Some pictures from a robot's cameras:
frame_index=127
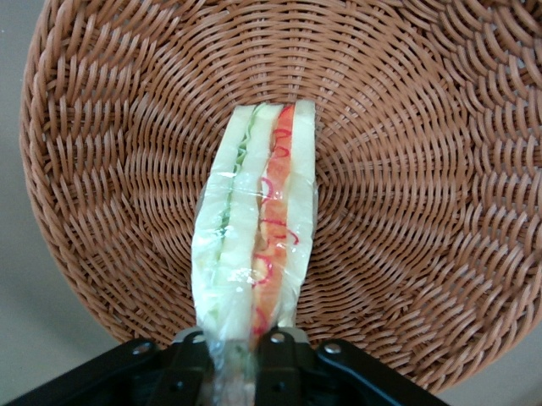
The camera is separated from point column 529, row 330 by 167 mm.
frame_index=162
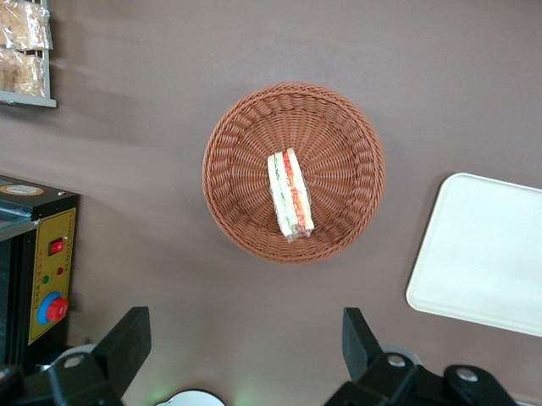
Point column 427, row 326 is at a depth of 630 mm.
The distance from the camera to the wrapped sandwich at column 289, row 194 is 498 mm.
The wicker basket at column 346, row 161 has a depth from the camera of 559 mm.
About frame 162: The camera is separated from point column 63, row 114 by 581 mm.
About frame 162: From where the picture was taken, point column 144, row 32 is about 545 mm away.
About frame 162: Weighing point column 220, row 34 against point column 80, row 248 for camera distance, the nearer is point column 220, row 34.
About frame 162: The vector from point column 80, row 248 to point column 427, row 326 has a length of 687 mm.
